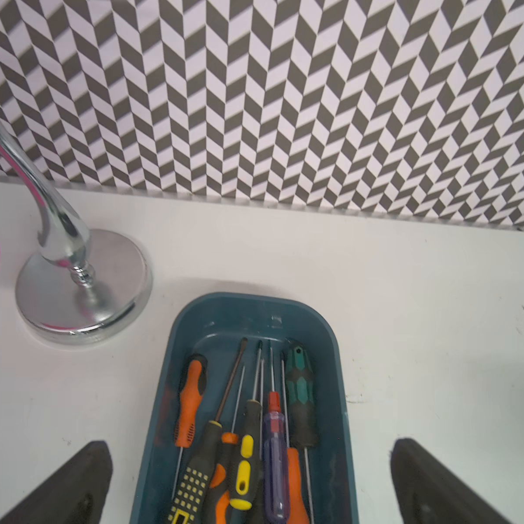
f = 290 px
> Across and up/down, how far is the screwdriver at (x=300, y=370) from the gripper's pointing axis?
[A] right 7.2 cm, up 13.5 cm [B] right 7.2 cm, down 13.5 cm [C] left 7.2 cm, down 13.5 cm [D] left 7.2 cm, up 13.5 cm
[B]
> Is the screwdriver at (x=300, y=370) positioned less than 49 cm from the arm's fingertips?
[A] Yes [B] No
[A]
